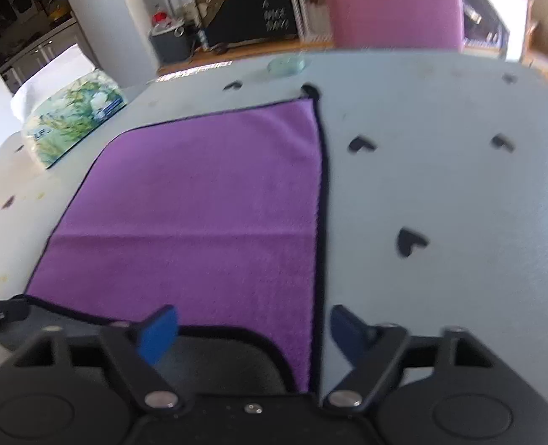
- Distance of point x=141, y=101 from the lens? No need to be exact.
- The camera is 0.46 metres from point x=141, y=101.
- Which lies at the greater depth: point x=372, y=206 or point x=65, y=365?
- Point x=372, y=206 is farther.
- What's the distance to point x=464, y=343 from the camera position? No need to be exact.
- About 0.07 metres.
